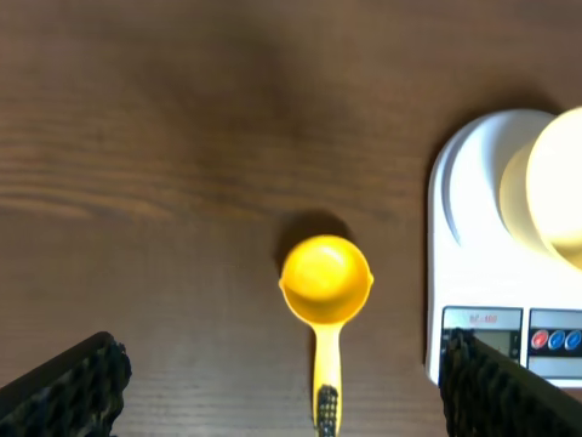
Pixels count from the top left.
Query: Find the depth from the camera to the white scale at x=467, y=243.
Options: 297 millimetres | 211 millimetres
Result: 297 millimetres
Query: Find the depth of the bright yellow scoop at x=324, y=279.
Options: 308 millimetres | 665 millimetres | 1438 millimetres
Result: 308 millimetres
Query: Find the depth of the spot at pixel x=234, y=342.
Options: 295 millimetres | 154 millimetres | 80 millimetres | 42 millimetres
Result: 295 millimetres
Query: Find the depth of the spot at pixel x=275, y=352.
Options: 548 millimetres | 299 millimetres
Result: 299 millimetres
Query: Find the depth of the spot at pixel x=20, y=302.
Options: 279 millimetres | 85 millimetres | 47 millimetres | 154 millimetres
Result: 279 millimetres
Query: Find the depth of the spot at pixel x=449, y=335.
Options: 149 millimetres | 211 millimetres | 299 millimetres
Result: 299 millimetres
